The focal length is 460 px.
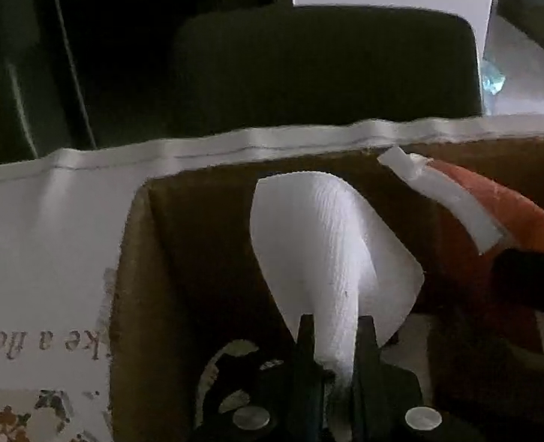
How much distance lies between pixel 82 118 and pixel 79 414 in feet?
4.700

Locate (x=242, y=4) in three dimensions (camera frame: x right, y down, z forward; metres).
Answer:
(-0.104, -0.654, 1.298)

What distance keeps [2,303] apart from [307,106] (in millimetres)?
377

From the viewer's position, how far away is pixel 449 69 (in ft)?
1.616

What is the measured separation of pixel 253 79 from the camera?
50.4cm

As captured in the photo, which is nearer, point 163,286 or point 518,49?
point 163,286

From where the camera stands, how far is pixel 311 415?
3.28 inches

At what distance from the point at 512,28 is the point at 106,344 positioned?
11.320ft

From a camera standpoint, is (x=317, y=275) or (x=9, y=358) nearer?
(x=317, y=275)

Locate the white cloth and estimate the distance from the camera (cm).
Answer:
(334, 251), 14.1 cm

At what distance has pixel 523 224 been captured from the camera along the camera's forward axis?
138 mm

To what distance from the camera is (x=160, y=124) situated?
159.0cm

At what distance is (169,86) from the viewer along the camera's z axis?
1.706ft

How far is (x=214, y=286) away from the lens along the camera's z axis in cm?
23.3

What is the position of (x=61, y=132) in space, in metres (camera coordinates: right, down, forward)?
(-0.777, -0.314, 1.541)

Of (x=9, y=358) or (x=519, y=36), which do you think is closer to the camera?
(x=9, y=358)

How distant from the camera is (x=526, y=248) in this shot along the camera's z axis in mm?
133

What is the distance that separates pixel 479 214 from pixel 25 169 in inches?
20.10
